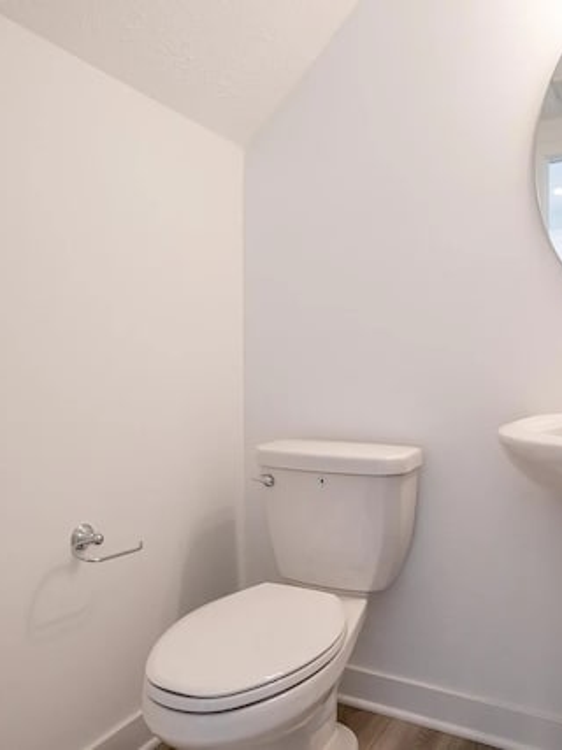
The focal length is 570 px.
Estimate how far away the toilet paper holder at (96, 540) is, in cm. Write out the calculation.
Edge pixels: (73, 529), (142, 550)
Real size ≈ 16.0 cm
Size in the image = √((142 − 73)² + (550 − 529)²) = 72 px
Depth = focal length × real size ÷ size in the image = 570 × 16.0 ÷ 72 = 126.7 cm
